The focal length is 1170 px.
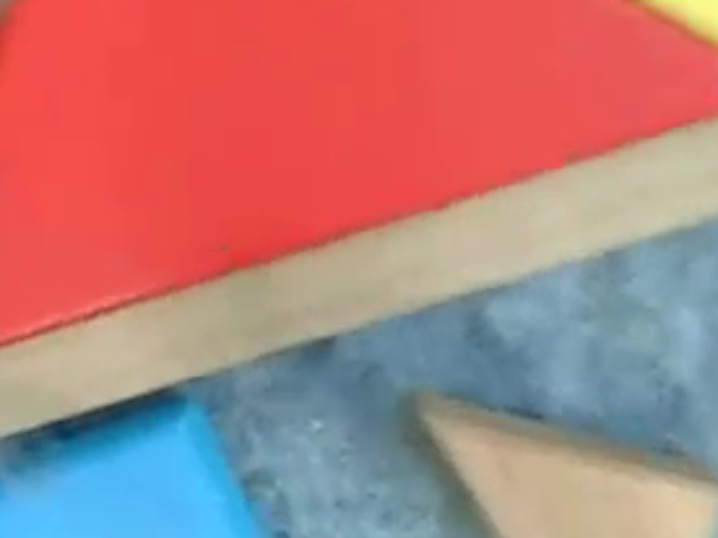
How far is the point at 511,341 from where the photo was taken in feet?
0.423

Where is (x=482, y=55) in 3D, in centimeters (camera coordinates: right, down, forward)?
(1.2, -2.0, 11.1)

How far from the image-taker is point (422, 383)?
13.0 cm

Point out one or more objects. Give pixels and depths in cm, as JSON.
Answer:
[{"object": "corner triangle", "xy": [110, 508], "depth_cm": 12.4}, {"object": "loose triangle", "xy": [589, 536], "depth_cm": 12.5}]

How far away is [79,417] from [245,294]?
0.023m

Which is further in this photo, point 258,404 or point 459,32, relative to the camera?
point 258,404

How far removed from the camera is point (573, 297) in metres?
0.127

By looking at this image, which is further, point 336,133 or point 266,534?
point 266,534

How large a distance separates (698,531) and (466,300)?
3.6cm

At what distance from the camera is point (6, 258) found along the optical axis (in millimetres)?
116

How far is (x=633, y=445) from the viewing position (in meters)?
0.132

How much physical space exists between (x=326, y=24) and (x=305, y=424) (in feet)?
0.149

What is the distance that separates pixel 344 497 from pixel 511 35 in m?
0.056

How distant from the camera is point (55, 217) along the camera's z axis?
0.115 meters

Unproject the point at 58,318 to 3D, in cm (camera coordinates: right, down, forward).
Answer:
(-3.0, 0.5, 11.8)

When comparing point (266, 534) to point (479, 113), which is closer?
point (479, 113)

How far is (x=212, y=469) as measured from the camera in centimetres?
12.4

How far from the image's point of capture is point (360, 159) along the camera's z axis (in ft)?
0.373
